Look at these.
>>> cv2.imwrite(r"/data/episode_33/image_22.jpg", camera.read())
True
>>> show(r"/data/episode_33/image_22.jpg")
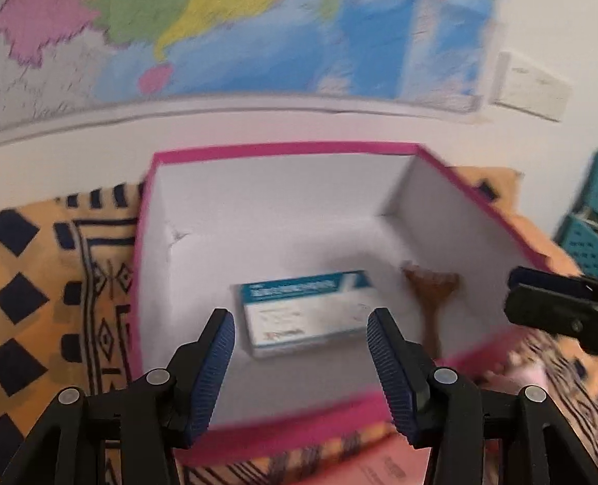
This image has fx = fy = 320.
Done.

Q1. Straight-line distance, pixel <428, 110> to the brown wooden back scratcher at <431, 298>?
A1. I'd say 9.6 inches.

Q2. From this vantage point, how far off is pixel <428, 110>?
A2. The camera is 14.4 inches from pixel <428, 110>.

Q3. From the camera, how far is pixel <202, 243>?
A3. Its depth is about 12.8 inches.

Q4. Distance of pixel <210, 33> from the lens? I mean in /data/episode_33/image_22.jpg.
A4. It's 9.5 inches away.

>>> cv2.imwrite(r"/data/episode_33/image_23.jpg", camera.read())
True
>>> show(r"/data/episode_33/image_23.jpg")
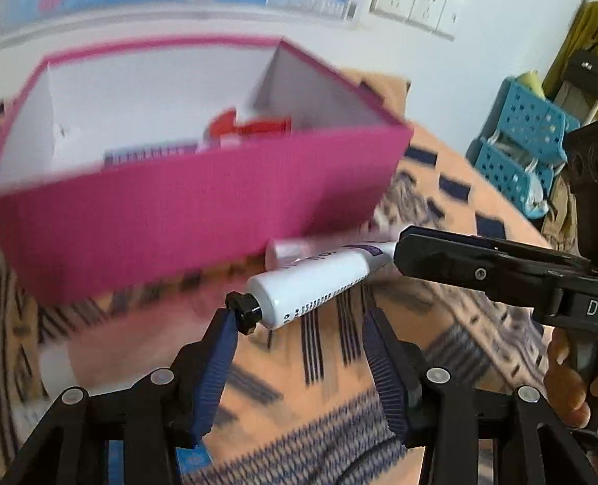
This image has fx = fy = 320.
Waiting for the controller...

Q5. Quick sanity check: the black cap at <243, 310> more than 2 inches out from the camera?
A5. yep

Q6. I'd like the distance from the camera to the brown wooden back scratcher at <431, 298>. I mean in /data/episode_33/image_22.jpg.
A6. The brown wooden back scratcher at <431, 298> sits about 11.5 inches away.

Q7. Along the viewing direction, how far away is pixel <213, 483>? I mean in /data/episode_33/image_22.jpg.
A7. Somewhere near 6.5 inches.

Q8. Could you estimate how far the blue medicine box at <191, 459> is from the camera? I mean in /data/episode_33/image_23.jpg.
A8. Close to 4.9 inches.

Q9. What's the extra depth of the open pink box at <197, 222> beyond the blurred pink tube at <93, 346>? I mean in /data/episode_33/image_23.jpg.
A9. I'd say 1.6 inches.

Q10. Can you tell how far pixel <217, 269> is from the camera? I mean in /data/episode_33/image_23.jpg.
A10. Approximately 9.4 inches.

